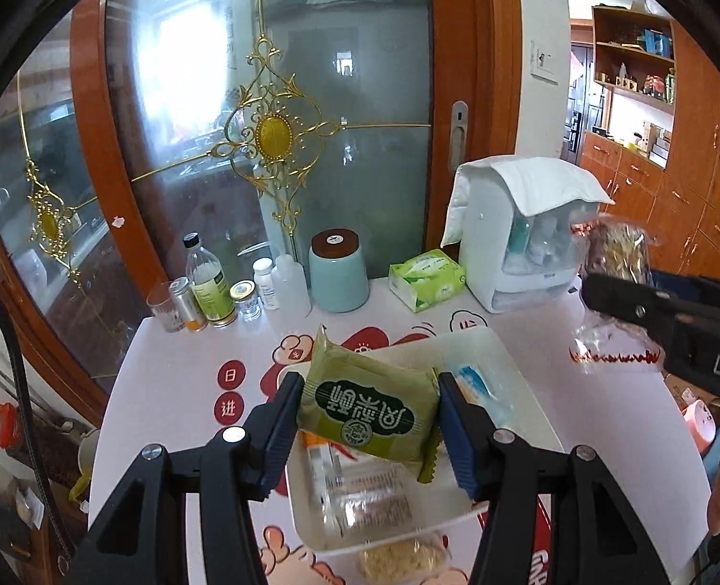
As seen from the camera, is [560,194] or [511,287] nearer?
[560,194]

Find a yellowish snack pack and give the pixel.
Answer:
(400,563)

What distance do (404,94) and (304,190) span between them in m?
0.268

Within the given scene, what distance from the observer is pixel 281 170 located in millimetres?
494

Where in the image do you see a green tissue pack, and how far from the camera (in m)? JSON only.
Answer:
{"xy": [426, 280], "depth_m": 0.540}

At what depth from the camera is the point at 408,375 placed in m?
0.107

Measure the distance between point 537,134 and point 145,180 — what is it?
823 mm

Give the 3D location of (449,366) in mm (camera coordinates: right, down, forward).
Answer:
(144, 118, 444)

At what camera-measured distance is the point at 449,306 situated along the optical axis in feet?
1.867

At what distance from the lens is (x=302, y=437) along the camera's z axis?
1.177 feet

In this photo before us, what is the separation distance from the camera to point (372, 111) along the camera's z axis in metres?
0.461

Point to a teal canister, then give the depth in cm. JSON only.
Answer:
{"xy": [338, 273], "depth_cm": 51.5}

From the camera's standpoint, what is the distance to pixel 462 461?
69mm

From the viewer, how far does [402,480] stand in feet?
0.923

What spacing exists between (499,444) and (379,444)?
0.048 metres

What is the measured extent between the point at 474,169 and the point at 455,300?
0.876 ft

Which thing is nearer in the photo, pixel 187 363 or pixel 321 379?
pixel 321 379

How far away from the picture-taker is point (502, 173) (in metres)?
0.373

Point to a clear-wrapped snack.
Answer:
(362, 502)

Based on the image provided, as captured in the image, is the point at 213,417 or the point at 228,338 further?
the point at 228,338

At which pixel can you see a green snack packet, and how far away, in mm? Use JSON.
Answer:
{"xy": [367, 406], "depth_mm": 103}

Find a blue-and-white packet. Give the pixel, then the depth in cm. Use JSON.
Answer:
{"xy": [481, 392], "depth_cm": 37.4}

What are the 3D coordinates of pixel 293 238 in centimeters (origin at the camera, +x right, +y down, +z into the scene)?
(-13.7, -11.2, 58.8)
